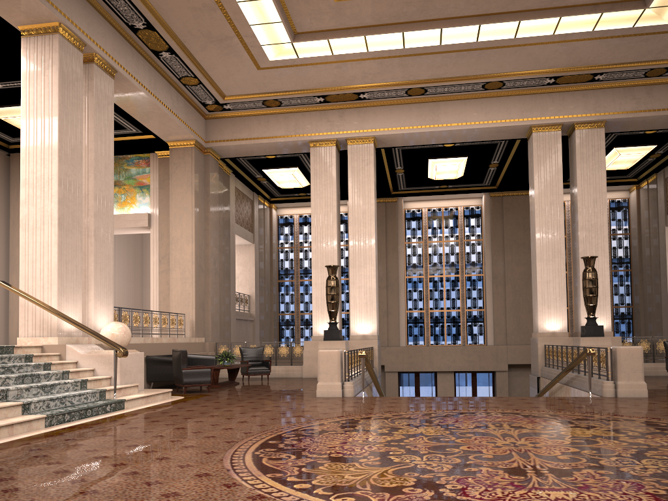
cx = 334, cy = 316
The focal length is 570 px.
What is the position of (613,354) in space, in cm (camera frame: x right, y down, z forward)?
(456, 62, 938)

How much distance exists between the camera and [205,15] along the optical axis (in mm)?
11159

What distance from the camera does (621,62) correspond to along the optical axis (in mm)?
13351

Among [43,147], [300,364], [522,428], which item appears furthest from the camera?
[300,364]

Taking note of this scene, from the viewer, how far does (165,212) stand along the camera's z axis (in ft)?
52.9

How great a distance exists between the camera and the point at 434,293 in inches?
872

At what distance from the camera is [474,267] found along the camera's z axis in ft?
72.0

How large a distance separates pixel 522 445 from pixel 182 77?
474 inches

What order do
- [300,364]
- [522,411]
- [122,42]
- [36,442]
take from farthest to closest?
1. [300,364]
2. [122,42]
3. [522,411]
4. [36,442]

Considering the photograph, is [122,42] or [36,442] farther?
[122,42]

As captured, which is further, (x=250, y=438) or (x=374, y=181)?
(x=374, y=181)

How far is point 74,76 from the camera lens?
1007 centimetres

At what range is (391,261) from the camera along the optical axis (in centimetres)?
2184

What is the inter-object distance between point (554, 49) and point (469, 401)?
28.2 ft

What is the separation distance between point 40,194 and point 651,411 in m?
9.81

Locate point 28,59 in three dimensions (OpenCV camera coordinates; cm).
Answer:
(-517, -434, 971)

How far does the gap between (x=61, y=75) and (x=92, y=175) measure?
1723 millimetres

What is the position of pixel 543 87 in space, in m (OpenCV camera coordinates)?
(5.25, -5.74, 14.39)

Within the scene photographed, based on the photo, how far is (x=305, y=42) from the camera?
12239 millimetres

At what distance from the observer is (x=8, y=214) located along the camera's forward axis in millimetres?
16342

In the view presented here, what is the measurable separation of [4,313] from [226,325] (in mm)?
6127

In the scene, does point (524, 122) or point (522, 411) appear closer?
point (522, 411)

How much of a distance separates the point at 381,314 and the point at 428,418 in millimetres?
14744
